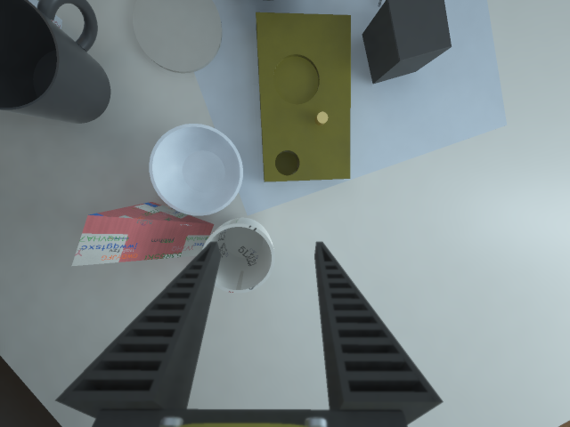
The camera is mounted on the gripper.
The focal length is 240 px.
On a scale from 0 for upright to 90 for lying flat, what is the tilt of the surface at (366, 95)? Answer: 90 degrees
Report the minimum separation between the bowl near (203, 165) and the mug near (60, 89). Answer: 69 mm
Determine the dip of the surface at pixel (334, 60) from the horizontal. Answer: 0 degrees
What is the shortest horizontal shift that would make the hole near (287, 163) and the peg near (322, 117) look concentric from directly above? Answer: 57 mm
